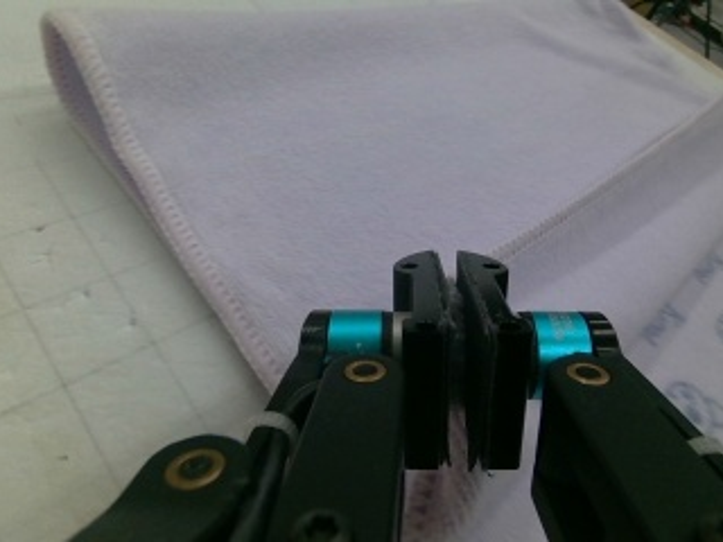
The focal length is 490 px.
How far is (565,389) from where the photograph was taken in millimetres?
66

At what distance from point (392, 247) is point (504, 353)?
0.093 m

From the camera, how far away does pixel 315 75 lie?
209mm

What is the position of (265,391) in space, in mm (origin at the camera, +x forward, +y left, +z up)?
(120, 23, -29)

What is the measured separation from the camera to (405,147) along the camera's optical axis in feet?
0.664

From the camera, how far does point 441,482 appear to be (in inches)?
3.55

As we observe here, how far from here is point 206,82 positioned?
0.184 m

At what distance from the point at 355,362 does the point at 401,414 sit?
14 millimetres

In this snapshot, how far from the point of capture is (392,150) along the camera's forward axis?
0.653 ft

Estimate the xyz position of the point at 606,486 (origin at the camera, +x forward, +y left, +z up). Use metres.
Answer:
(0.053, -0.027, -0.024)

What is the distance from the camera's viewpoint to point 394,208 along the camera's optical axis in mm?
179

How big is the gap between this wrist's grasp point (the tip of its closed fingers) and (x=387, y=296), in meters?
0.038

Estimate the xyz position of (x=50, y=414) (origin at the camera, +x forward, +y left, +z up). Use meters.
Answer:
(0.111, 0.067, -0.031)

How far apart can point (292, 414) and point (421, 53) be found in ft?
0.728

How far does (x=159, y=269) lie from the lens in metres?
0.140

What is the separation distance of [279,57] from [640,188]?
160mm

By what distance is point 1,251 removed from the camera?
0.132 m

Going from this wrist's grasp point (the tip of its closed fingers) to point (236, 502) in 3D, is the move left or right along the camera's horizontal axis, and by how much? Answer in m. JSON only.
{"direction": "left", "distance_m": 0.031}

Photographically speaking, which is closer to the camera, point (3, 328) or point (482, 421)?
point (482, 421)

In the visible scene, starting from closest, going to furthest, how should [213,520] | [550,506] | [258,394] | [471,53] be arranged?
[213,520] → [550,506] → [258,394] → [471,53]

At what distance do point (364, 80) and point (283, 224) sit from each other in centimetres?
9.6

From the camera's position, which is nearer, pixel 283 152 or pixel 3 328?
pixel 3 328

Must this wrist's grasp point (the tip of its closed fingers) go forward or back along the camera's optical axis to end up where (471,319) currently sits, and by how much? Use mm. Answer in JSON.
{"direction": "back", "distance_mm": 25}

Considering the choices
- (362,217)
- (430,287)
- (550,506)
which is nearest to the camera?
(550,506)

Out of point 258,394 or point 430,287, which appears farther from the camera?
point 258,394

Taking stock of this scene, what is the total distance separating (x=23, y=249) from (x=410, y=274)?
0.343ft

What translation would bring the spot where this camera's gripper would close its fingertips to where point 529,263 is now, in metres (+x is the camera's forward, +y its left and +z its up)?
(0.049, -0.039, 0.010)
